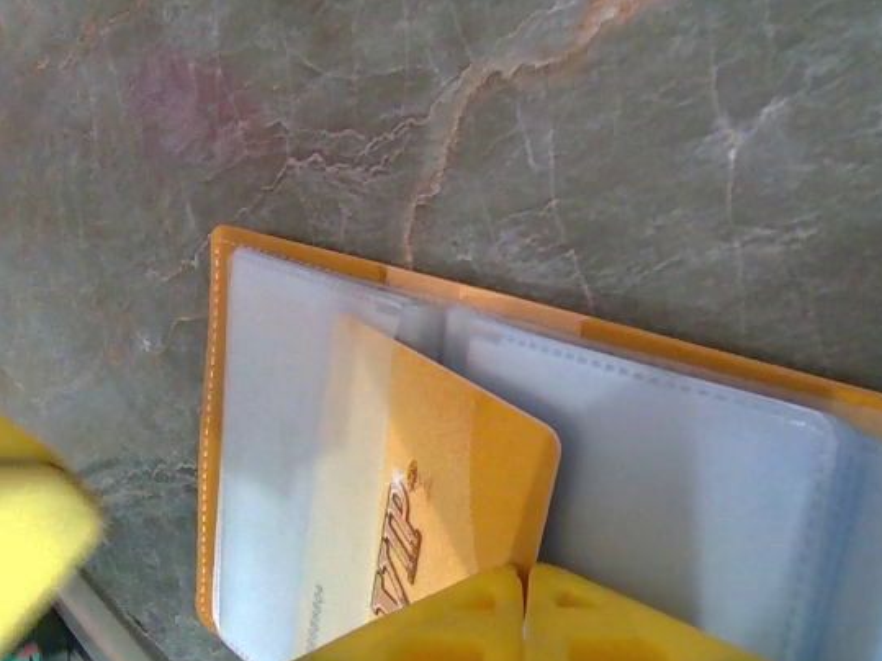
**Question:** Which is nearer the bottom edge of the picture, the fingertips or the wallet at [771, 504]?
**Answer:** the fingertips

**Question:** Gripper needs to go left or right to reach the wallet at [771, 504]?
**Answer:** right

